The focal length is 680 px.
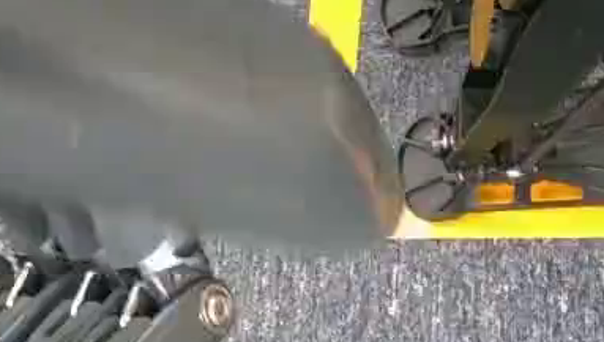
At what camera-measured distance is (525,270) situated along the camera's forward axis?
0.635m

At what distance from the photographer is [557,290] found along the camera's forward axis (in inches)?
24.39

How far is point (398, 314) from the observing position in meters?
0.669

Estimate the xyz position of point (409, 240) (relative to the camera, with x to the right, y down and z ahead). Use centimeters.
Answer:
(10.1, 6.9, 68.9)

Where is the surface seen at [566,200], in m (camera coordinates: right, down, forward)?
(0.225, 0.028, 0.634)

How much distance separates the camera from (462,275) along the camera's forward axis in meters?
0.657

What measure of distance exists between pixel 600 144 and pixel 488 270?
141 millimetres

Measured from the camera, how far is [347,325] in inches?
27.04

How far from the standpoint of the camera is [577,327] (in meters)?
0.603

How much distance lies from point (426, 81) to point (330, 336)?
0.283m

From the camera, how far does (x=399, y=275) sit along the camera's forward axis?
68.1 cm

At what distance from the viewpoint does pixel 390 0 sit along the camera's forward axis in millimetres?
789

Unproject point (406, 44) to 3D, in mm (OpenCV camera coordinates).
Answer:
(106, -132, 764)

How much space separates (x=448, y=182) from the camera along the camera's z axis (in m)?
0.678
